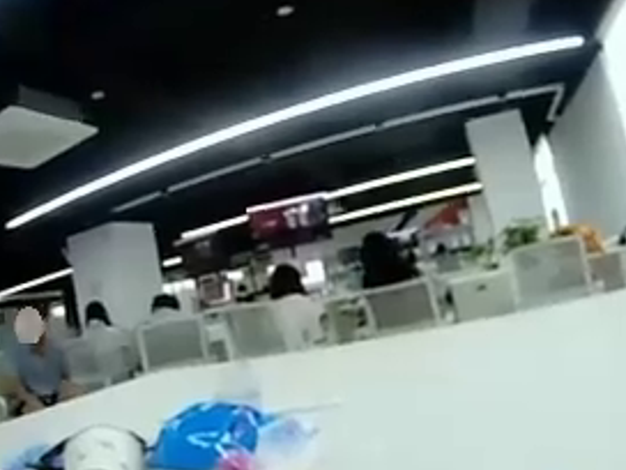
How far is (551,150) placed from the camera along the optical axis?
20.371ft

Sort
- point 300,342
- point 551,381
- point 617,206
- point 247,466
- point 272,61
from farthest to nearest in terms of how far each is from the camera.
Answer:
point 617,206, point 272,61, point 300,342, point 551,381, point 247,466

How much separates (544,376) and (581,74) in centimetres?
596.7

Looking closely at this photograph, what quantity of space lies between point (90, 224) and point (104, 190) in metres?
0.479

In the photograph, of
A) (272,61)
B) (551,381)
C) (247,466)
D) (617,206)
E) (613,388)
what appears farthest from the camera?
(617,206)

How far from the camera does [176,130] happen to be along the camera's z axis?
468.7 cm

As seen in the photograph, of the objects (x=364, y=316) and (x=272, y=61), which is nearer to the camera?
(x=364, y=316)

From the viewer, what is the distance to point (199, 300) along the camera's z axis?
447.6 centimetres

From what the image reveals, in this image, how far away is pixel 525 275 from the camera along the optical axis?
9.939 ft

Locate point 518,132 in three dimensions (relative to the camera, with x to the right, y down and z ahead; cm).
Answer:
(256.5, -130.0, 562.4)

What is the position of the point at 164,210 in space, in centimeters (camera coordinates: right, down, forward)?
(-166.1, -28.8, 533.1)

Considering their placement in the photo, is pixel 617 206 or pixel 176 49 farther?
pixel 617 206

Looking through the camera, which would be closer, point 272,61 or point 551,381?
point 551,381

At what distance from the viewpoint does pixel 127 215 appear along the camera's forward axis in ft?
17.267

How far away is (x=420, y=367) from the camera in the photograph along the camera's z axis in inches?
30.22

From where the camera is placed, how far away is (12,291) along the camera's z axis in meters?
4.794

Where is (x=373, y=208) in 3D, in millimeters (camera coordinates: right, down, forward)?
(702, -306, 5582)

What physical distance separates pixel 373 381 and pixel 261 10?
10.367 ft

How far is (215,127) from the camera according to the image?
473.8cm

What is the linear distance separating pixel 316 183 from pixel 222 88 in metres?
1.720

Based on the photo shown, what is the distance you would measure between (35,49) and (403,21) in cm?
284.6

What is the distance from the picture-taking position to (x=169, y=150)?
472.7 cm

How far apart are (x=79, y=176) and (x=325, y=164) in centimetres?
275.0
